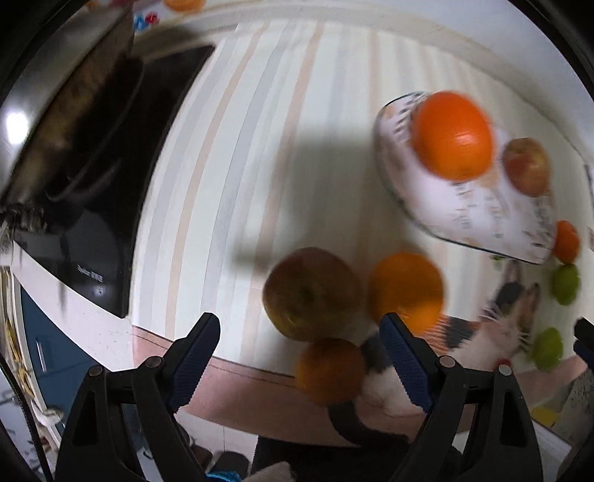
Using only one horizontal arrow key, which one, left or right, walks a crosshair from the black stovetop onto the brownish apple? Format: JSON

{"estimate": "right"}

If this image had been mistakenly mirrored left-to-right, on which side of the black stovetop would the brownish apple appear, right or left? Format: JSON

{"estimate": "left"}

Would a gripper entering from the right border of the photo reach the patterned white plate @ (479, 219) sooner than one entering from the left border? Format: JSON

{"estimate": "yes"}

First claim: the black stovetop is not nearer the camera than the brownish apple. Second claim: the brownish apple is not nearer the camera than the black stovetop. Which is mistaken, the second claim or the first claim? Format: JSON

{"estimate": "the second claim"}

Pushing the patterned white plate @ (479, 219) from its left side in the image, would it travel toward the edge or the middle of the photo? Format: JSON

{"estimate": "the edge"}

